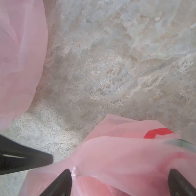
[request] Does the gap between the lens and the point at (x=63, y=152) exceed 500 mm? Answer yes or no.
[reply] No
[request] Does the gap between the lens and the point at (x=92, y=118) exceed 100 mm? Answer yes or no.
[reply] Yes
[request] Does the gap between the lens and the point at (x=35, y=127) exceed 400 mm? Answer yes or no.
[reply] No
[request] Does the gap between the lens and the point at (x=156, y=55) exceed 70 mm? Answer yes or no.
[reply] Yes
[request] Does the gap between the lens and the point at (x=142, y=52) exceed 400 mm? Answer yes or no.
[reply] No
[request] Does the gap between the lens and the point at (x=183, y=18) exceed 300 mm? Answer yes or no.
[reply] No
